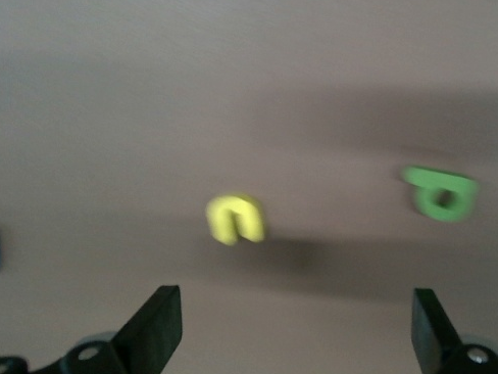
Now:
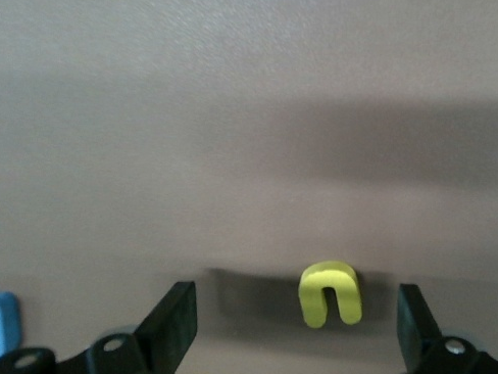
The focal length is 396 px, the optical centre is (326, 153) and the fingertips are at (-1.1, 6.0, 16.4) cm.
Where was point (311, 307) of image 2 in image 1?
[222, 226]
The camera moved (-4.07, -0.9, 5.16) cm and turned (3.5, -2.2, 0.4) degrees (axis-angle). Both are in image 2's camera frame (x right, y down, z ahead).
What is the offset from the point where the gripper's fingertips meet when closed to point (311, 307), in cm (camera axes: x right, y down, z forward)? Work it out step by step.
Match in image 1: (222, 226)
Lens distortion: small
Without the rotation = (222, 226) rotated by (-3.5, 2.2, -0.4) degrees = (237, 251)
Disparity in x = 237 - 311 = -74 px
Pixels from centre = 237 - 326 = -89 px
Depth = (focal length × move right - pixels from centre × move ahead) / disparity = (396 × (-4.07) - (-89) × 5.16) / (-74) = (-1611.72 - (-459.24)) / (-74) = -1152.48 / (-74) = 15.6 cm
Right of the camera = (x - centre x) × depth / focal length = (311 - 326) × 15.6 / 396 = -0.6 cm
Down from the camera = (y - centre y) × depth / focal length = (307 - 153) × 15.6 / 396 = 6.1 cm
From the fingertips = (right, down, depth) - fingertips = (-0.6, 6.1, 15.6) - (-1.1, 6.0, 16.4) = (0.5, 0.1, -0.8) cm
Between the fingers? yes
